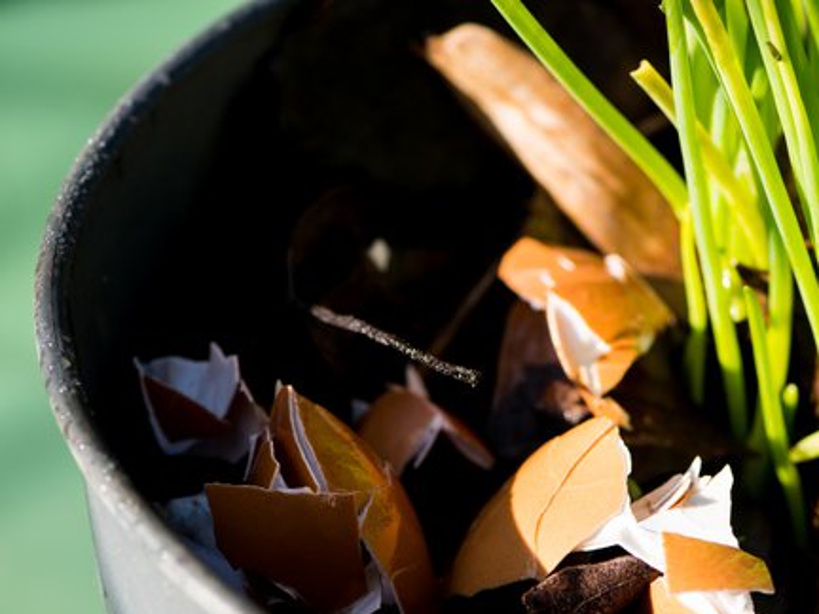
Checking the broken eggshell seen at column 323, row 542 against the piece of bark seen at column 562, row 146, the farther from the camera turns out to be the piece of bark.
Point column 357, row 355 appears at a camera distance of 422 millimetres.
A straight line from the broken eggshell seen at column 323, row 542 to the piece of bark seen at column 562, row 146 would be 103 millimetres long.
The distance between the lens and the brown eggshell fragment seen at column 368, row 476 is 377 millimetres.
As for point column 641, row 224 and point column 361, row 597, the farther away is point column 641, row 224.
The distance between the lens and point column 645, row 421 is 405 millimetres.
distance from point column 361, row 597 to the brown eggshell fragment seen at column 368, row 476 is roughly 20 millimetres
